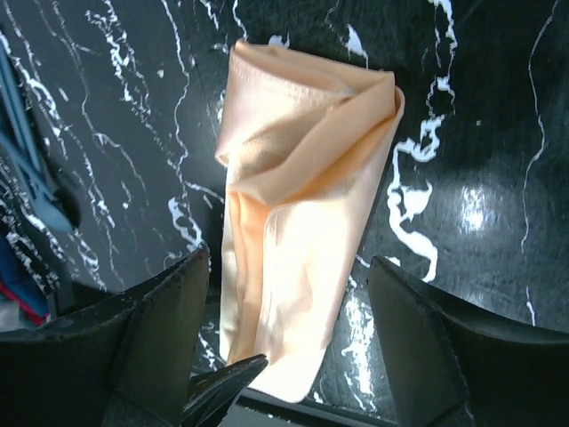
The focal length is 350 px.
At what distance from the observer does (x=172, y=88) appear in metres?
0.219

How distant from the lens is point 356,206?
0.591 ft

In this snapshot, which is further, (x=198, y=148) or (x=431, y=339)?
(x=198, y=148)

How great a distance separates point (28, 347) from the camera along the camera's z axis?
0.042 m

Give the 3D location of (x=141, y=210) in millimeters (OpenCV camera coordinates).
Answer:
(-122, -6, 289)

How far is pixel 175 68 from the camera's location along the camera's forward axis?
0.211 metres

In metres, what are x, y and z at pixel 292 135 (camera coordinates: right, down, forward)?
(0.002, -0.040, 0.172)

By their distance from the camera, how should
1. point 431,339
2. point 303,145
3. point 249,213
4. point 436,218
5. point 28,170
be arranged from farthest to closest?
point 28,170
point 249,213
point 436,218
point 303,145
point 431,339

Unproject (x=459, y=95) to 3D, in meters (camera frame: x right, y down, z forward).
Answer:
(0.077, -0.055, 0.156)

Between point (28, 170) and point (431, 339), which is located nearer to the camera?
point (431, 339)

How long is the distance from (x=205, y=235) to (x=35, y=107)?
0.180 meters

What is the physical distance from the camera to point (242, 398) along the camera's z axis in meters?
0.373

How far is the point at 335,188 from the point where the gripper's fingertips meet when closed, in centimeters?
4.6

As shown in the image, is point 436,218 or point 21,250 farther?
point 21,250

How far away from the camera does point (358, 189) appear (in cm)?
17.2

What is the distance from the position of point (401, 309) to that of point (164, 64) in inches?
7.92

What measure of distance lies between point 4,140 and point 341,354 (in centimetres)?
34.5

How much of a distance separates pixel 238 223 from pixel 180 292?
0.387 ft

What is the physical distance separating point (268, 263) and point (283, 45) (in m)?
0.129

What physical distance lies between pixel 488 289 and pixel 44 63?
0.338 meters

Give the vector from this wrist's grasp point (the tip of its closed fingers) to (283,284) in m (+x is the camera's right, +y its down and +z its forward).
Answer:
(-0.002, 0.026, 0.087)

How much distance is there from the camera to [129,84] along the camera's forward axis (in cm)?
23.2

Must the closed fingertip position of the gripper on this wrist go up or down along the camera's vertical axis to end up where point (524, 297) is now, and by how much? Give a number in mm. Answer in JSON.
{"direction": "down", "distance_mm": 24}

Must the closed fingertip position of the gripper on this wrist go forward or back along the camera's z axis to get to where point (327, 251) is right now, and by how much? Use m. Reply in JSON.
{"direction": "forward", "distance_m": 0.059}

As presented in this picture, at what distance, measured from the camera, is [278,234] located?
21.2 centimetres

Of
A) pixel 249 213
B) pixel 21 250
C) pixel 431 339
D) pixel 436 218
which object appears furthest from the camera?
pixel 21 250

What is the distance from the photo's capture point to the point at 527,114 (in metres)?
0.148
